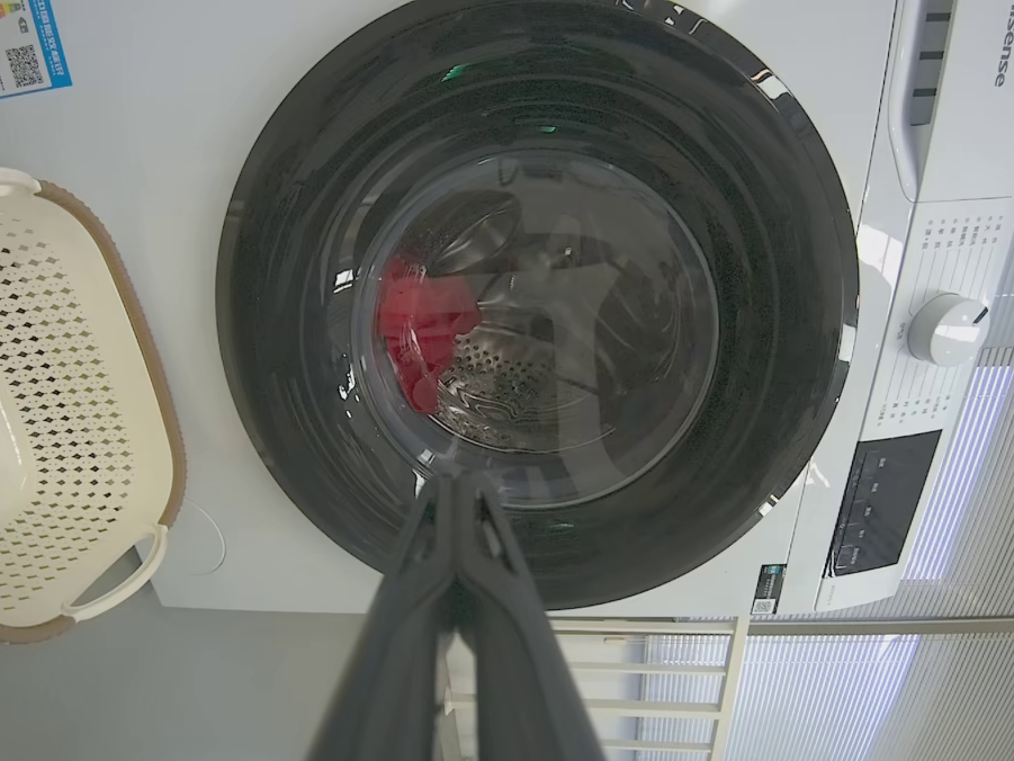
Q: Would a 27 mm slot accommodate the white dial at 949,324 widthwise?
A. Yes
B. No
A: B
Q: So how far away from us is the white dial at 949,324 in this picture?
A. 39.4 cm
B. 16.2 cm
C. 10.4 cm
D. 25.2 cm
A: A
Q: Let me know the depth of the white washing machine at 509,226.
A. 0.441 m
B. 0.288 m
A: A
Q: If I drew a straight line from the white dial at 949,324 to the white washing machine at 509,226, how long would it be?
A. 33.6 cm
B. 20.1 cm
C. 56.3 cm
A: A
